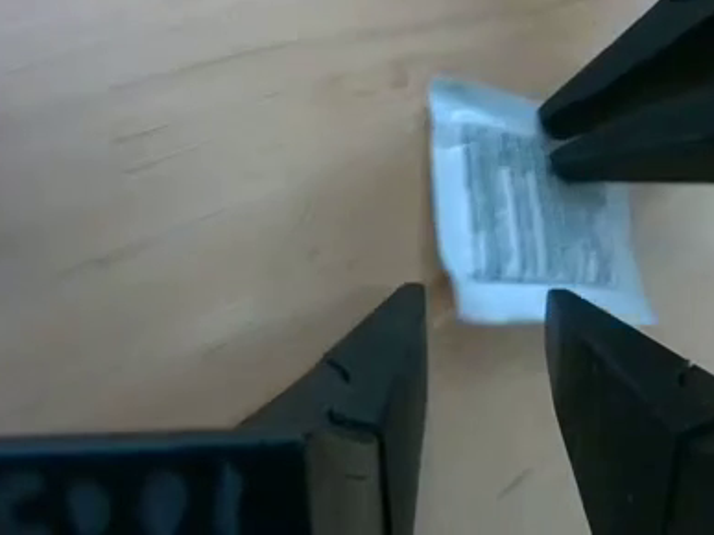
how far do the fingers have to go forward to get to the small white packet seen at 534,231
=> roughly 29 mm
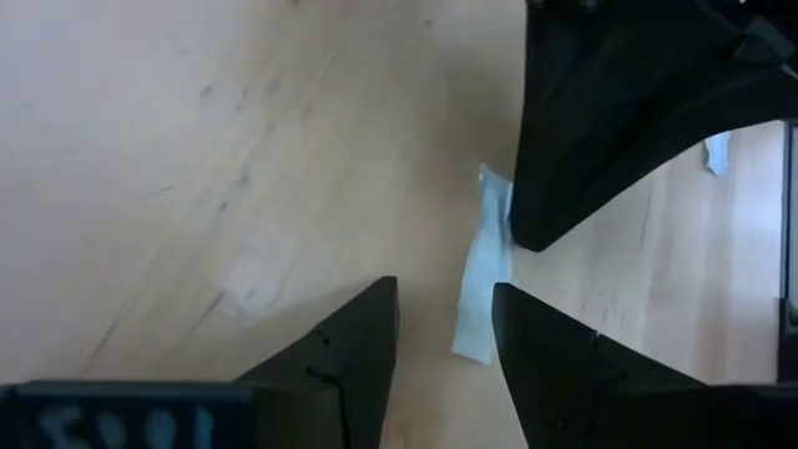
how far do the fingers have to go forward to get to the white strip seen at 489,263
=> roughly 17 mm
